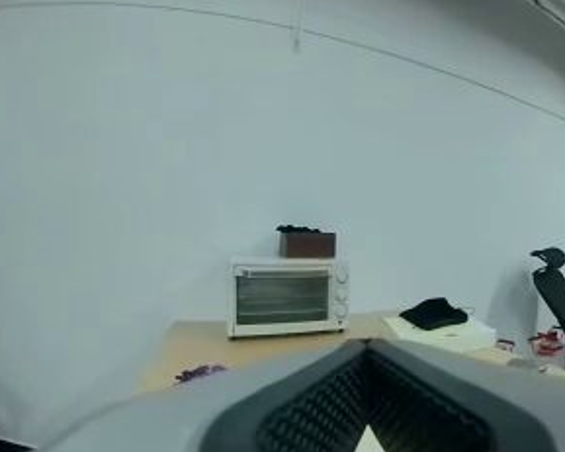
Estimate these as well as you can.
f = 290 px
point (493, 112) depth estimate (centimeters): 148
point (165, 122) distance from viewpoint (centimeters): 120
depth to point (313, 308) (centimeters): 102
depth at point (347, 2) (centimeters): 134
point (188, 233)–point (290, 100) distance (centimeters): 72
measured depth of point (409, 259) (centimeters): 135
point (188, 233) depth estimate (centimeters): 121
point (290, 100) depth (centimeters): 128
